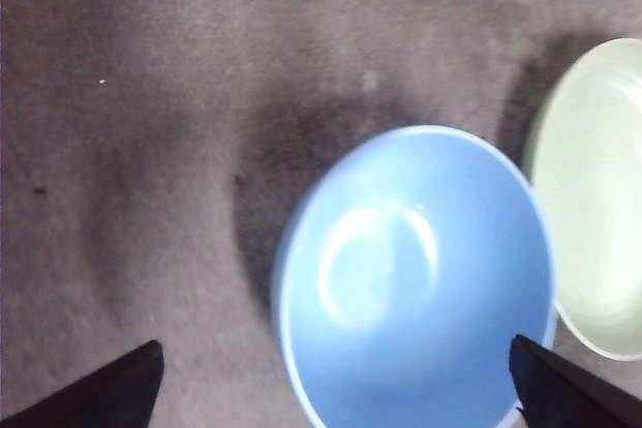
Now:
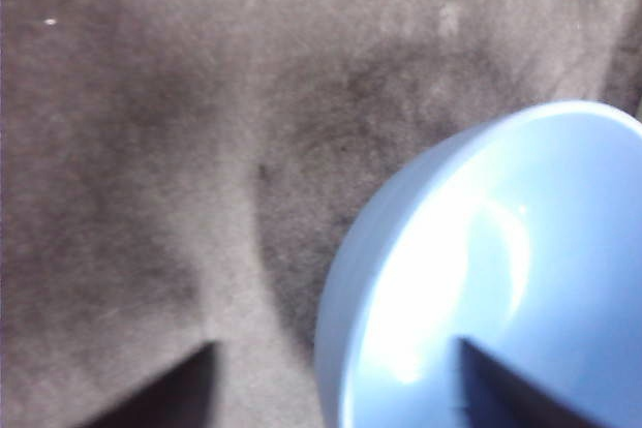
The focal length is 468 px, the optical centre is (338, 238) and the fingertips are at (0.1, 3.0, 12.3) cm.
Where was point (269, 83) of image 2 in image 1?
[242, 121]
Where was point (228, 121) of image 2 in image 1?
[214, 145]
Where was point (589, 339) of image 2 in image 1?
[485, 308]
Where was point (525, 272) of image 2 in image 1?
[438, 261]
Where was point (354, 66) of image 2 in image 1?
[301, 112]
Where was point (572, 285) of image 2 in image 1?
[470, 269]
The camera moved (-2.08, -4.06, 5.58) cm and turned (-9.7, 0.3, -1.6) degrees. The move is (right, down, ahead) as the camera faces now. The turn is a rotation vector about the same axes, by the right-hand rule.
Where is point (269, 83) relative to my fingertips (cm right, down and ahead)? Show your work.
In image 1: (242, 121)
Lens distortion: small
Without the rotation = (242, 121) rotated by (9.7, -0.3, 1.6) degrees = (238, 29)
Parallax in y = 29 - 83 = -54 px
Pixels from centre = 29 - 238 = -209 px
Depth = (focal length * move down - pixels from centre * move ahead) / parallax = (468 * (-4.06) - (-209) * 5.58) / (-54) = (-1900.08 - (-1166.22)) / (-54) = -733.86 / (-54) = 13.6 cm
Right of the camera = (x - centre x) * depth / focal length = (269 - 338) * 13.6 / 468 = -2.0 cm
Down from the camera = (y - centre y) * depth / focal length = (83 - 238) * 13.6 / 468 = -4.5 cm
From the fingertips = (right, down, depth) - fingertips = (-2.0, -4.5, 13.6) - (0.1, 3.0, 12.3) = (-2.1, -7.5, 1.3) cm
Between the fingers? no
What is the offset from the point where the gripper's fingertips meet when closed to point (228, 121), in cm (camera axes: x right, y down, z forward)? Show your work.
In image 1: (214, 145)
Lens distortion: small
Without the rotation = (214, 145) rotated by (9.7, -0.3, 1.6) degrees = (209, 55)
Parallax in y = 55 - 121 = -66 px
Pixels from centre = 55 - 238 = -183 px
Depth = (focal length * move down - pixels from centre * move ahead) / parallax = (468 * (-4.06) - (-183) * 5.58) / (-66) = (-1900.08 - (-1021.14)) / (-66) = -878.94 / (-66) = 13.3 cm
Right of the camera = (x - centre x) * depth / focal length = (228 - 338) * 13.3 / 468 = -3.1 cm
Down from the camera = (y - centre y) * depth / focal length = (121 - 238) * 13.3 / 468 = -3.3 cm
From the fingertips = (right, down, depth) - fingertips = (-3.1, -3.3, 13.3) - (0.1, 3.0, 12.3) = (-3.2, -6.3, 1.0) cm
Between the fingers? no
